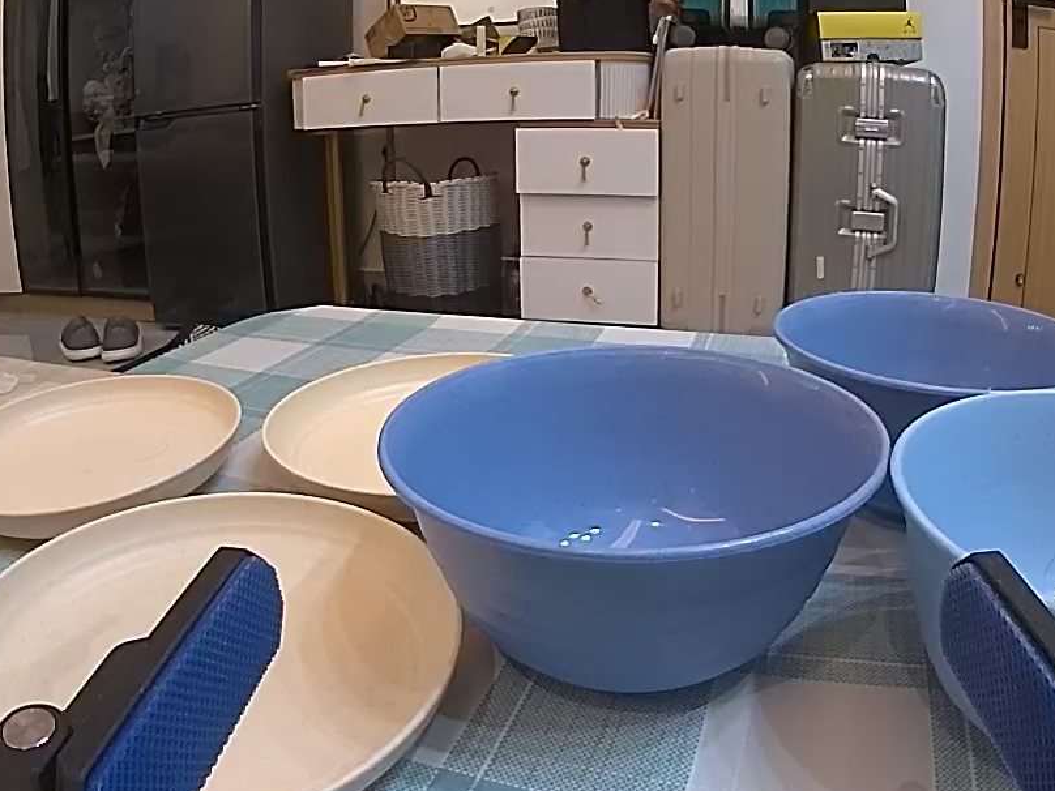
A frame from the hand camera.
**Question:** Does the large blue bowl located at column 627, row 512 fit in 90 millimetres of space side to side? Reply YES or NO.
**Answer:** NO

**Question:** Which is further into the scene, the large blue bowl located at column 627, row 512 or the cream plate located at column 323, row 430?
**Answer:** the cream plate

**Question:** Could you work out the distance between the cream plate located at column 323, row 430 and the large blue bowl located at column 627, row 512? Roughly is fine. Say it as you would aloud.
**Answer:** two hundred twenty-six millimetres

